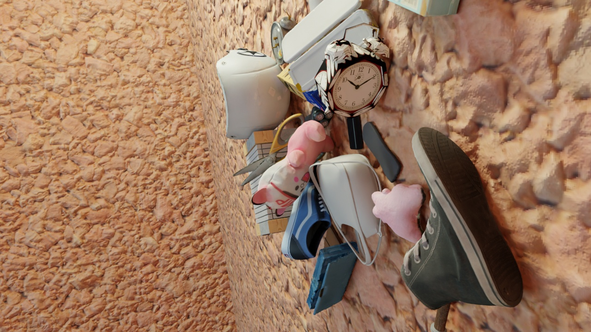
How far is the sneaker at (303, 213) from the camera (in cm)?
95.0
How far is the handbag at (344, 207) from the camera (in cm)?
81.3
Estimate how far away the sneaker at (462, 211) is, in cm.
54.9
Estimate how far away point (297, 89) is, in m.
0.889
